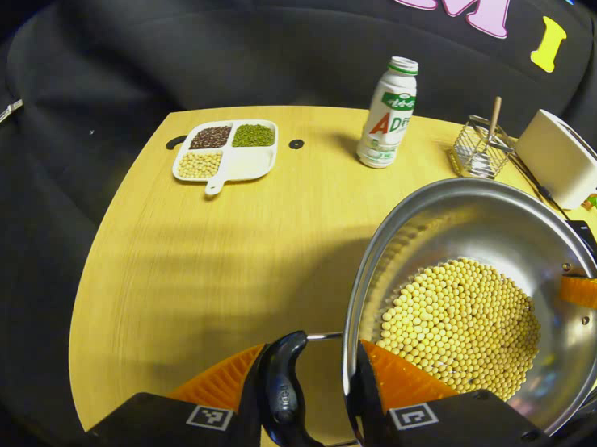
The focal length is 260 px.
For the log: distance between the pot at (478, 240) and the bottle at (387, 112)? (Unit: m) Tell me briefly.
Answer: Estimated: 0.217 m.
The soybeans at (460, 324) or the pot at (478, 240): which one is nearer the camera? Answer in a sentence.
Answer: The soybeans are closest.
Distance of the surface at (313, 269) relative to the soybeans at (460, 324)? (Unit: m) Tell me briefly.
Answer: Somewhere around 0.167 m.
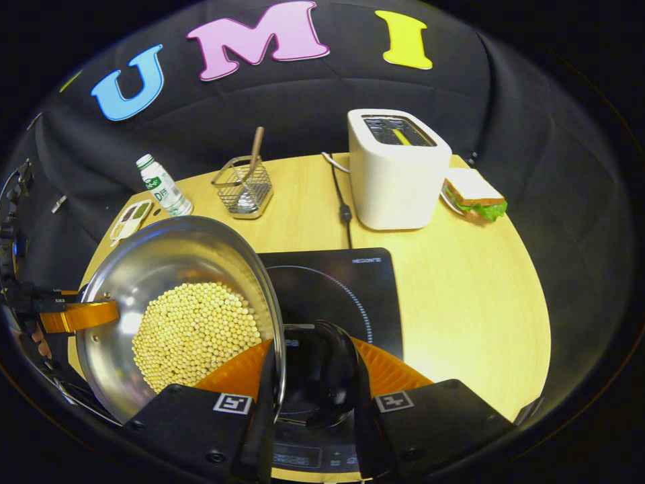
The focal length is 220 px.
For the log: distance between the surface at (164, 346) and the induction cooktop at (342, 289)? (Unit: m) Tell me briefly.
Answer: Estimated: 0.221 m.
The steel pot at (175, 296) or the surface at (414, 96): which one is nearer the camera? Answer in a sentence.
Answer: The steel pot at (175, 296) is closest.
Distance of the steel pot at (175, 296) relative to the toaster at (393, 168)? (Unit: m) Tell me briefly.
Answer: Somewhere around 0.309 m.
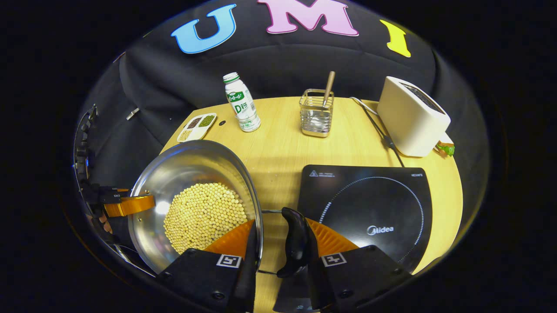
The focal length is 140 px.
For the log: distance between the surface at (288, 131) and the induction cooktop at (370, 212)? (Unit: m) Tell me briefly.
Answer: Estimated: 0.321 m.
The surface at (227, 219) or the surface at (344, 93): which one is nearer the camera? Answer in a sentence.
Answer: The surface at (227, 219) is closest.
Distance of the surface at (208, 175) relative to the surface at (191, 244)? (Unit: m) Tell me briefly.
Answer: Somewhere around 0.137 m.
